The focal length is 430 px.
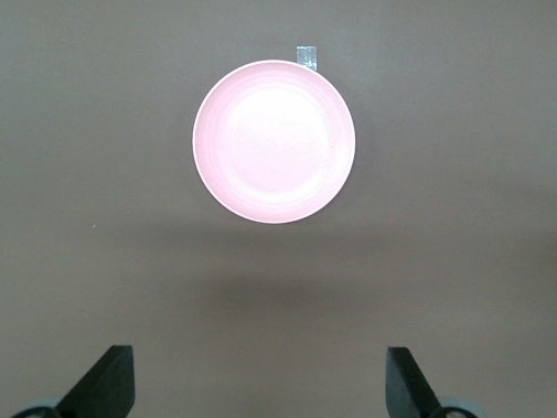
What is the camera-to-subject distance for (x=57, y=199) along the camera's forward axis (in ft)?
1.851

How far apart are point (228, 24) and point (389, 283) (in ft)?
1.287

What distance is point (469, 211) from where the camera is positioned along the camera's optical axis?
55.2 cm

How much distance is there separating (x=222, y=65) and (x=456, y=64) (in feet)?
0.954

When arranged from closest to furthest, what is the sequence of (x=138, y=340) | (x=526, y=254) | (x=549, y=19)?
(x=549, y=19), (x=526, y=254), (x=138, y=340)

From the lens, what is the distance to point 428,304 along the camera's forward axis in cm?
57.7

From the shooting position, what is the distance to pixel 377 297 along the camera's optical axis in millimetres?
577

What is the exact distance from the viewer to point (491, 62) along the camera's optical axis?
0.517 meters

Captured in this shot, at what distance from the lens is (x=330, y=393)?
1.982 feet

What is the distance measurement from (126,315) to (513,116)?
57.4cm

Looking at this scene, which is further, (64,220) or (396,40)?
(64,220)

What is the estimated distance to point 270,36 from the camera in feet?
1.702

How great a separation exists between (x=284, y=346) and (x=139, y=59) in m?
0.423

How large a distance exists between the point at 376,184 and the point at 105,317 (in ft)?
1.339

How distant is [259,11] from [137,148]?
9.06 inches

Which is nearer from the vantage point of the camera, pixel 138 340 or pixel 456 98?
pixel 456 98

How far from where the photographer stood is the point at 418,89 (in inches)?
20.69

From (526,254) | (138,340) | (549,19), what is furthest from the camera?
(138,340)

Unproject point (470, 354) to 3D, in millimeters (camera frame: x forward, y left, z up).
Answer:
(588, -265, -201)

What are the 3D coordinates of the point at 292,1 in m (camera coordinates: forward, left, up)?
(0.511, -0.018, 0.253)

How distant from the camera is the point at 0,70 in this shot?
53.4 cm

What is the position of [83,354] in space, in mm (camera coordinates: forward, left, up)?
(604, 271, -202)

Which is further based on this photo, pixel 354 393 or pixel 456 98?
pixel 354 393
